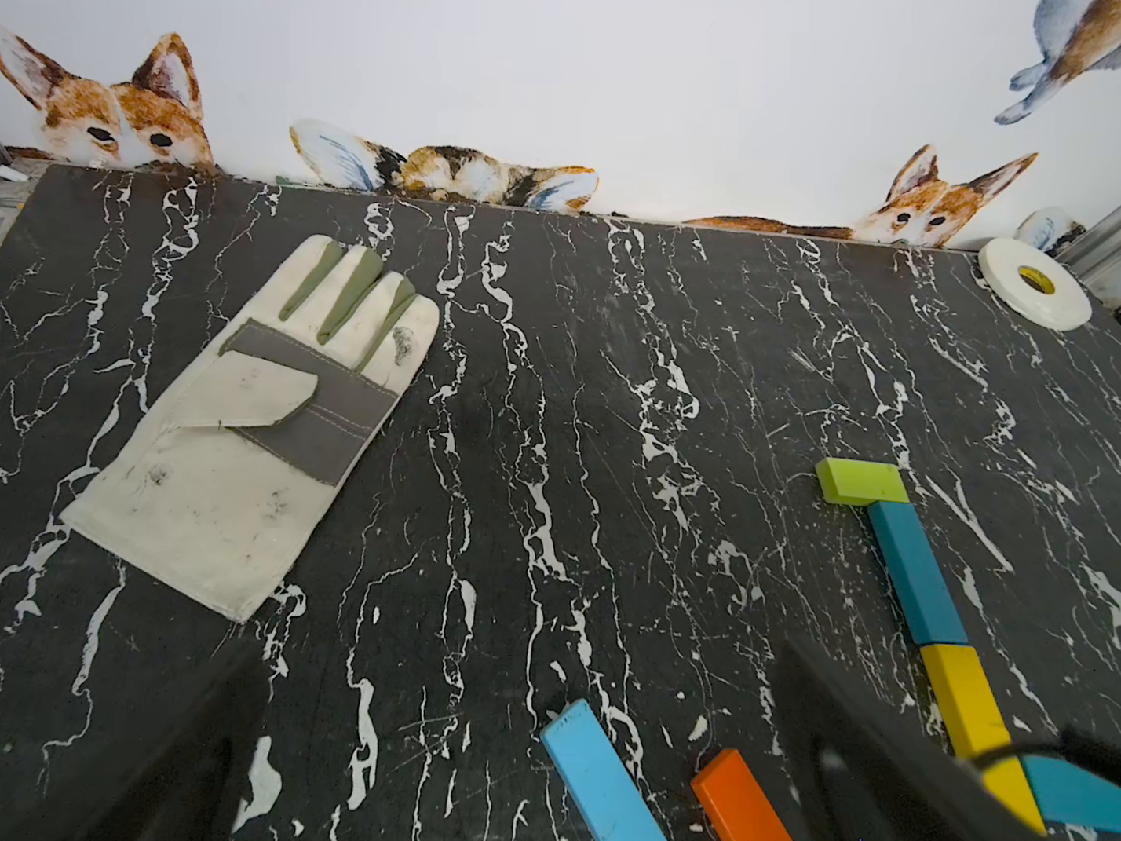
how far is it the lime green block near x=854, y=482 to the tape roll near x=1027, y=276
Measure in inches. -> 17.0 inches.
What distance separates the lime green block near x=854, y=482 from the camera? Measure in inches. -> 15.7 inches.
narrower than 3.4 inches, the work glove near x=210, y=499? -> No.
